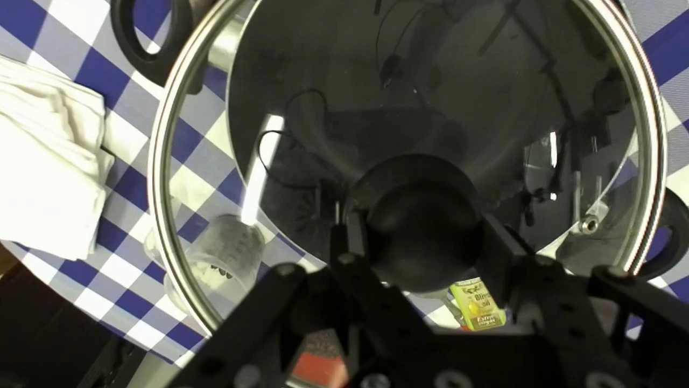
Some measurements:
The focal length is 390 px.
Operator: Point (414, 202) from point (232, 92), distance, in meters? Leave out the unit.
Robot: 0.114
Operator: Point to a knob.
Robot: (423, 237)
